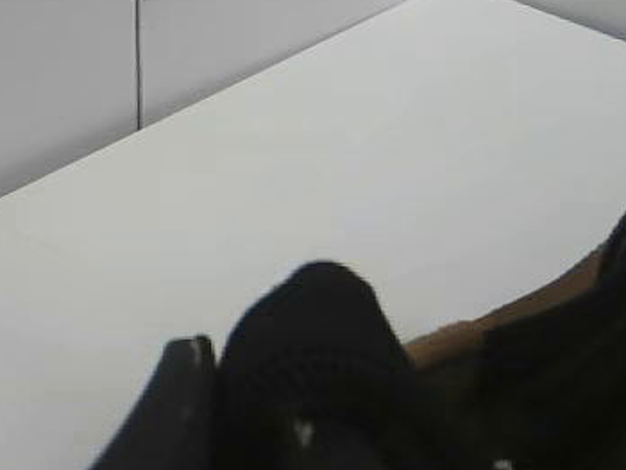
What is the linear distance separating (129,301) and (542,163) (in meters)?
0.288

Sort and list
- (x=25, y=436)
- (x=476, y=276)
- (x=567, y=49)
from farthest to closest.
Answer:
(x=567, y=49) > (x=476, y=276) > (x=25, y=436)

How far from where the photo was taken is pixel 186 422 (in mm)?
93

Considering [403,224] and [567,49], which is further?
[567,49]

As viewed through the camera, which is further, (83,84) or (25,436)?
(83,84)

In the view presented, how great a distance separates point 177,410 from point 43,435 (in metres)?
0.271

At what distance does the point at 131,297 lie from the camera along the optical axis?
0.410m

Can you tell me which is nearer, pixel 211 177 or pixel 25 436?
pixel 25 436

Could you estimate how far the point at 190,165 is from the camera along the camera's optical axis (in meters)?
0.505

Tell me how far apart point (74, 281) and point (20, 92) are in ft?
0.432

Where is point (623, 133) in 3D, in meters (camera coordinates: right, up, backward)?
(0.205, 0.069, -0.610)

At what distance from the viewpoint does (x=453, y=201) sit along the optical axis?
1.708 ft

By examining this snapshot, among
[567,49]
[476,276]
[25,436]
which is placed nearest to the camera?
[25,436]

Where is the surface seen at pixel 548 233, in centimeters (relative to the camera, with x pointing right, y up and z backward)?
(13.0, 0.2, -51.0)

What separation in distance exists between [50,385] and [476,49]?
44.7cm

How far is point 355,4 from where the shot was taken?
2.342 ft

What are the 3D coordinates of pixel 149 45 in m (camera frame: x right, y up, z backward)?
(-0.103, 0.120, -0.542)

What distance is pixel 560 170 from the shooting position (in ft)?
1.849

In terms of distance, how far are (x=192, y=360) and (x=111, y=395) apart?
268 mm

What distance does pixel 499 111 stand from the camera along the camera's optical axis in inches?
24.07

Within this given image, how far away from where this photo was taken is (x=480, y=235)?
0.498 m

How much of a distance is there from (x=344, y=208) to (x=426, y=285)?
6.7 cm

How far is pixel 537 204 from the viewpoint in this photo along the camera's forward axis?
20.86 inches
